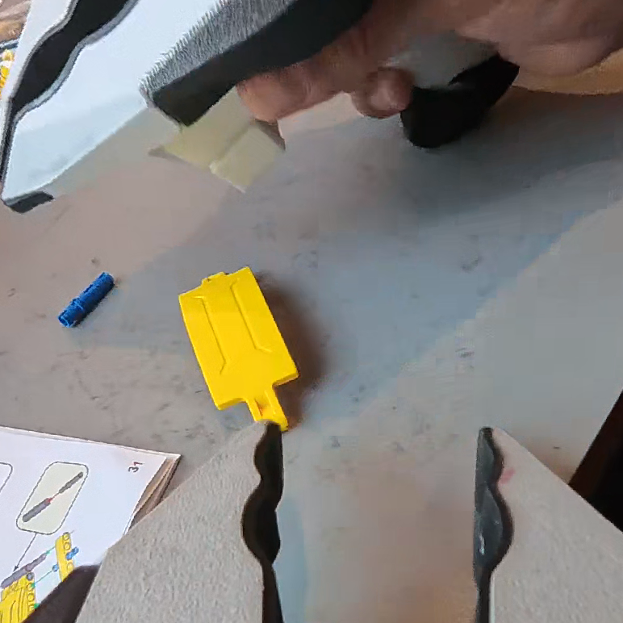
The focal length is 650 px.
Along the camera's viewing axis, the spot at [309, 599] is 141 mm out.
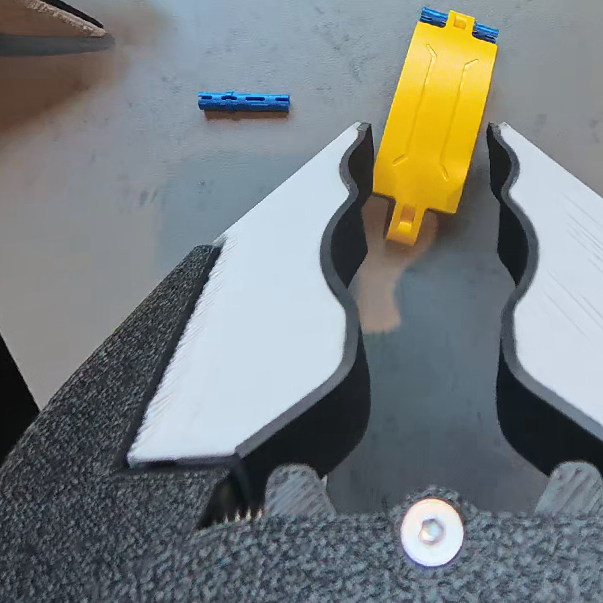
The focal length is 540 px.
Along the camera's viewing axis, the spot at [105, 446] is 75 mm out.
